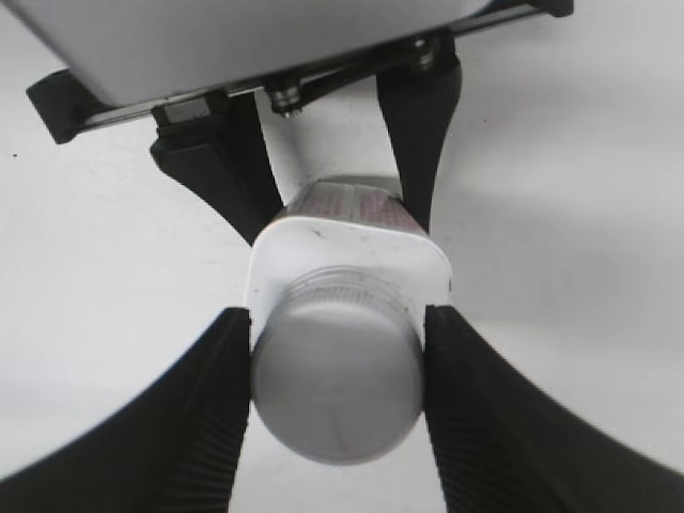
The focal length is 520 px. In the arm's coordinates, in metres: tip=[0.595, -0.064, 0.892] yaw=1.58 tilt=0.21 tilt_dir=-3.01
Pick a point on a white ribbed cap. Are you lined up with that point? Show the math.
White ribbed cap: at (333, 366)
Spot straight below the gripper: (339, 347)
Gap right in the picture ≈ -0.001 m
Gap up in the picture ≈ -0.001 m
Picture right, in the arm's axes = (cos(yaw), sin(yaw)) = (cos(1.58), sin(1.58)) = (-0.009, 1.000)
Picture up, in the arm's axes = (-sin(yaw), cos(yaw)) = (-1.000, -0.009)
Move = gap right · picture right + gap up · picture up = -0.001 · (-0.009, 1.000) + (-0.001) · (-1.000, -0.009) = (0.001, -0.001) m
Target = tip + move = (0.595, -0.064) + (0.001, -0.001) = (0.596, -0.065) m
Length of the move = √(0.001² + (-0.001)²) = 0.001 m
Lined up (within 0.02 m)? 0.001 < 0.02, so yes
